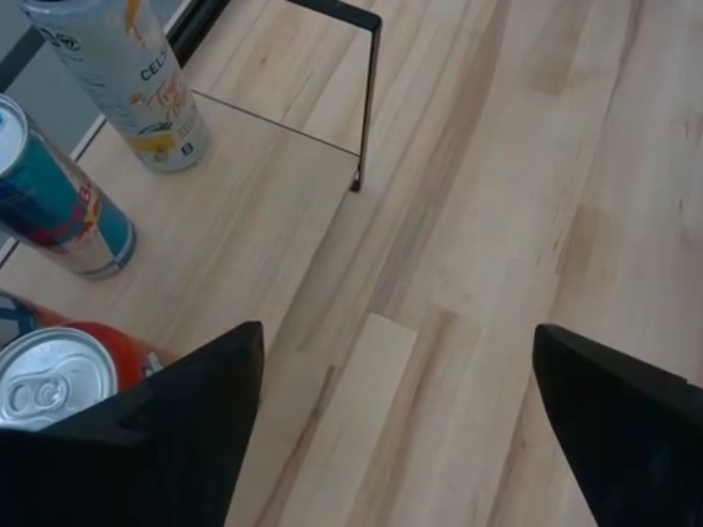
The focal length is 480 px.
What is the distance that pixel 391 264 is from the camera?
1.289ft

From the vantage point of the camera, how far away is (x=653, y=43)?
479 mm

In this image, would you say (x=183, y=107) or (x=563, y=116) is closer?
(x=183, y=107)

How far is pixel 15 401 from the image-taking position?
0.191 meters

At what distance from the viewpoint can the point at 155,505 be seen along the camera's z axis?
2.28 inches

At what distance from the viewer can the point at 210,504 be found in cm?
7.4

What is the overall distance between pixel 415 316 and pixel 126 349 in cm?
22.6

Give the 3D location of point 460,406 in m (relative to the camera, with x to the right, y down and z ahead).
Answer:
(0.083, 0.108, 0.356)

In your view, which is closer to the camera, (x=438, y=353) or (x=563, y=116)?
(x=438, y=353)

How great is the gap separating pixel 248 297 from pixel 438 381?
0.514 ft

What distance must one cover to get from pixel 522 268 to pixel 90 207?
0.318 metres

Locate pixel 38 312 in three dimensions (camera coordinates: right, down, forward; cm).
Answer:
(-17.6, 2.8, 27.1)

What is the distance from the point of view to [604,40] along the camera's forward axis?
18.84 inches

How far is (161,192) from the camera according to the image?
1.173ft

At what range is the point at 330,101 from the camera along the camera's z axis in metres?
0.444

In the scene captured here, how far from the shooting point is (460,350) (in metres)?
0.370

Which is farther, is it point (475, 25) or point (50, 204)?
point (475, 25)

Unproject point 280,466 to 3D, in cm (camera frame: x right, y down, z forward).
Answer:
(-5.1, 14.6, 34.0)

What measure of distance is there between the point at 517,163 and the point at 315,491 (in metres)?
0.322

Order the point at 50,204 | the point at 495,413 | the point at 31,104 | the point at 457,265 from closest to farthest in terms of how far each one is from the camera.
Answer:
the point at 50,204 → the point at 495,413 → the point at 457,265 → the point at 31,104

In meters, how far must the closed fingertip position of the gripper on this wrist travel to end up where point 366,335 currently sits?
0.266

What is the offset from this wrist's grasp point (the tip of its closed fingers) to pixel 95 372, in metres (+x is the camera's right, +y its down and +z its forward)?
(-0.118, 0.024, 0.087)

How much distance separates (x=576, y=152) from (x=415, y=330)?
22.9 cm

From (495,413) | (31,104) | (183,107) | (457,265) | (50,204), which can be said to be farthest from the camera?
(31,104)

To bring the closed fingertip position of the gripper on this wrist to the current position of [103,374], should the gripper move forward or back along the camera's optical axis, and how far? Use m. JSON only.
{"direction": "forward", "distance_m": 0.087}

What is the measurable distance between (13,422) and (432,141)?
1.197 feet

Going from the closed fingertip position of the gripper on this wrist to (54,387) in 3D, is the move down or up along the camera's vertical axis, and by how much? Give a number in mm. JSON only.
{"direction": "down", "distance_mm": 30}
